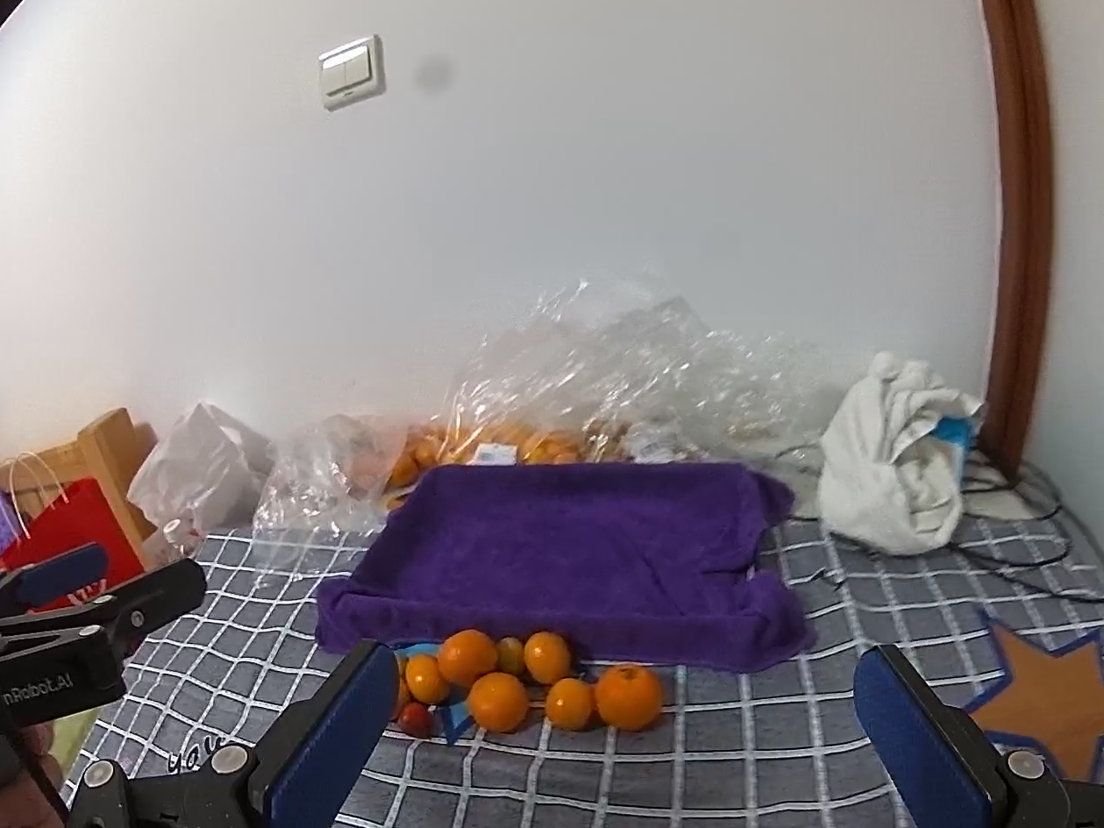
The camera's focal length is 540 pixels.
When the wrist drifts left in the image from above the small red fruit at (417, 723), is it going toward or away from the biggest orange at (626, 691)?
away from
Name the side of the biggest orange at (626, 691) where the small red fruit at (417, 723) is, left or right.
left
